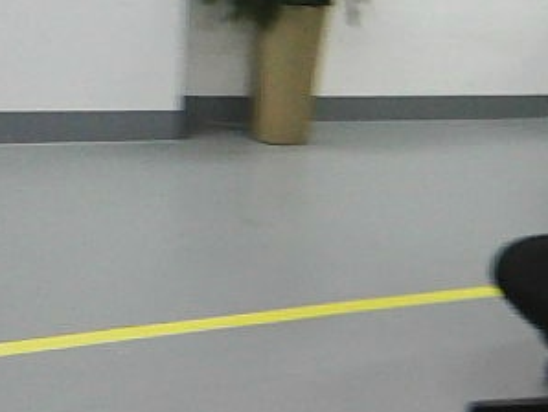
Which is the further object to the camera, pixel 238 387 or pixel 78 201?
pixel 78 201

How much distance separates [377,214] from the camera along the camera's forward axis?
9.353ft

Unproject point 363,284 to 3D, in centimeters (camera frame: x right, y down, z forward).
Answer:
(23.4, 20.4, 234.7)

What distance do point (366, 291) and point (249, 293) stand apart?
11.86 inches

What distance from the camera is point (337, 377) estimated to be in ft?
6.343

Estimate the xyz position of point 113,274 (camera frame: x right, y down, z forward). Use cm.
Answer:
(-40.2, 17.5, 232.7)

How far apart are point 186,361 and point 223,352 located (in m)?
0.094

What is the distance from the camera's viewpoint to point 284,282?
2.334m

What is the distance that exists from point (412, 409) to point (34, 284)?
103.0cm

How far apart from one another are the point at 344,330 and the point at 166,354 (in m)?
0.424

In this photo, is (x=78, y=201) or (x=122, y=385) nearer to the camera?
(x=122, y=385)

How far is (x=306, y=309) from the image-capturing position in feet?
7.439

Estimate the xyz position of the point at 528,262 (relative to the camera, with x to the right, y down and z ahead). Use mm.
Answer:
(435, 95, 1519)

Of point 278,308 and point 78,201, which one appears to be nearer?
point 278,308

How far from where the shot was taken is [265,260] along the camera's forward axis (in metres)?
2.422

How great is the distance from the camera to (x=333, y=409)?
1841mm

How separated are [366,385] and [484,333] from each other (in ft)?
1.368

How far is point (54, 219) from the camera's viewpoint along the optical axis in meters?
2.682

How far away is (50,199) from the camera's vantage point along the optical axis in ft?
9.171

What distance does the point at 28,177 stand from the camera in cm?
300.8

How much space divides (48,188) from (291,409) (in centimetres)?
139.7
